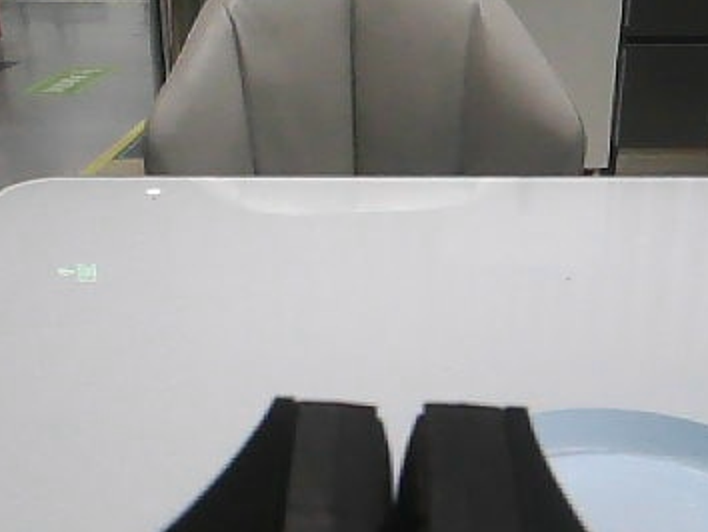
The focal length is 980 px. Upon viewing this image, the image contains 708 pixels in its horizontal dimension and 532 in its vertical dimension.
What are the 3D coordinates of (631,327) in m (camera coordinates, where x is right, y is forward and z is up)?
(0.172, 0.602, -0.038)

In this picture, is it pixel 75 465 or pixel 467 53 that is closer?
pixel 75 465

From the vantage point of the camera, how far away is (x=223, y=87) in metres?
1.128

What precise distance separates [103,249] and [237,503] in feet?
2.249

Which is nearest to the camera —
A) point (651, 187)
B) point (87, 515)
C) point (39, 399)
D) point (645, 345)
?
point (87, 515)

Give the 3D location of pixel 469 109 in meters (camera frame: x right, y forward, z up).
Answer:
(0.136, 1.154, 0.186)

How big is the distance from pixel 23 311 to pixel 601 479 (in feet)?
1.266

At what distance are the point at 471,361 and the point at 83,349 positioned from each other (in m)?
0.230

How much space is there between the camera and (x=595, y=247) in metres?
0.738

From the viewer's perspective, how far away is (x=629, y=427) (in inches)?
18.51

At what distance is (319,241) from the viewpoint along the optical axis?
75.9cm

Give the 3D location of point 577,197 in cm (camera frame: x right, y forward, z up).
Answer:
(19.6, 85.4, 6.1)

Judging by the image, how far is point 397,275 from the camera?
0.690 meters

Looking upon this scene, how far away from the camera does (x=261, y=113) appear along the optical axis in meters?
1.156

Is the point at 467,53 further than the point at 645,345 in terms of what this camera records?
Yes

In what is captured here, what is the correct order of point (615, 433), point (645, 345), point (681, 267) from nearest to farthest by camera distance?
point (615, 433), point (645, 345), point (681, 267)

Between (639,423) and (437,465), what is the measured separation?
39.3cm

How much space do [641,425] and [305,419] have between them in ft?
1.279

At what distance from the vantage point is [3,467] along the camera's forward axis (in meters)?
0.476

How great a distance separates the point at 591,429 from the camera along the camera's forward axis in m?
0.476

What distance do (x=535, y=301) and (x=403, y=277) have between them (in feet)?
0.316

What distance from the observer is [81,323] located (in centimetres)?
62.7

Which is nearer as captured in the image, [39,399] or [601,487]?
[601,487]
